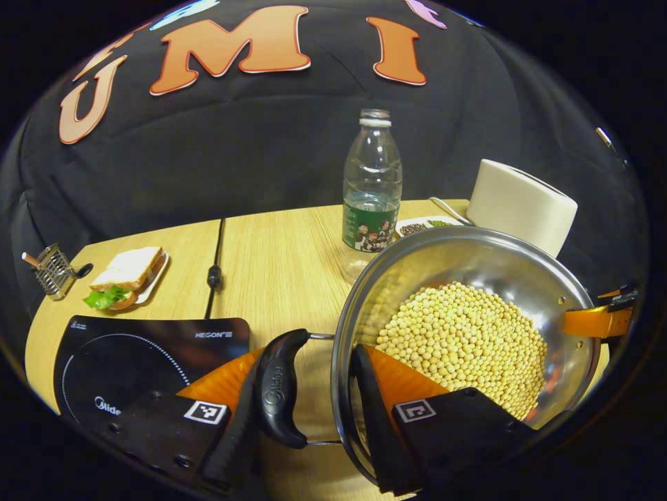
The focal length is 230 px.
Could you work out the distance between the plate at (x=153, y=282) and the black induction cooktop at (x=142, y=351), in centimeters? Just the number.
Answer:
15.9
If I drew a straight line from the steel pot at (x=475, y=254) to the surface at (x=385, y=90), how long would it be, in centimeters? Just the number.
Answer:
43.8
When you look at this picture and think about how far things are from the camera, which would you say is nearer, the steel pot at (x=475, y=254) or the plate at (x=153, y=282)?
Answer:
steel pot
Estimate how far from the lens the black induction cooktop at (x=142, y=351) is. (in centimeters) Just the number.
Answer:
11.6
Guess how far the surface at (x=431, y=126) is from the lens. (in centimeters) Just the number.
Answer:
42.0
What's the additional depth of the surface at (x=385, y=90) compared with the surface at (x=253, y=289), in centimeters? Just the number.
Answer:
10.4
